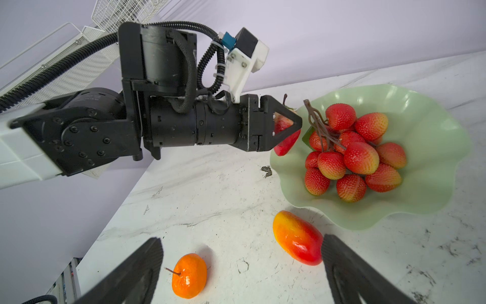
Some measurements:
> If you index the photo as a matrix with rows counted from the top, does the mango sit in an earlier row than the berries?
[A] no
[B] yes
[A] no
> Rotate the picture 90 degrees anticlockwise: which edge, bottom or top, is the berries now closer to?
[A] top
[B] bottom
[A] top
